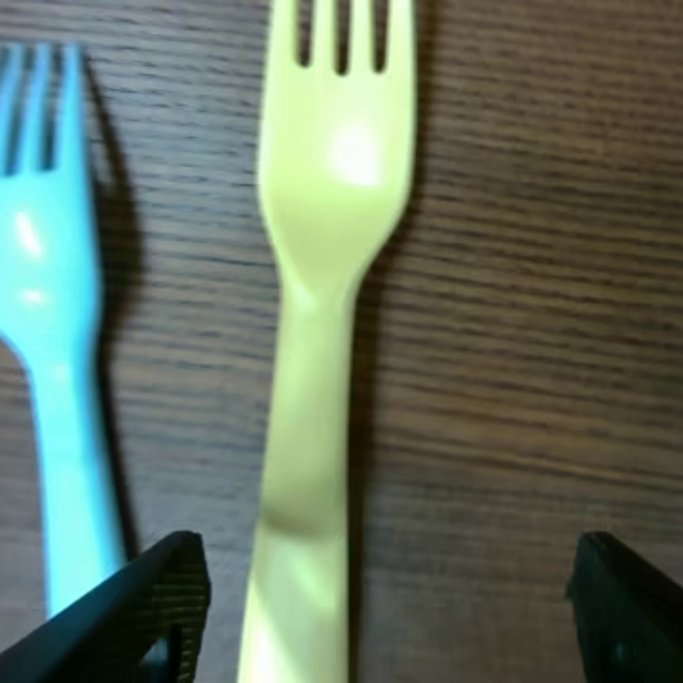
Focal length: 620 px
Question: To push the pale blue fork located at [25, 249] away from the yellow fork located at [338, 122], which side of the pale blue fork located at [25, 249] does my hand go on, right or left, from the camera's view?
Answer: right

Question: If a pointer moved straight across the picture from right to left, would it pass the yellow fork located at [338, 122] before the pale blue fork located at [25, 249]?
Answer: yes

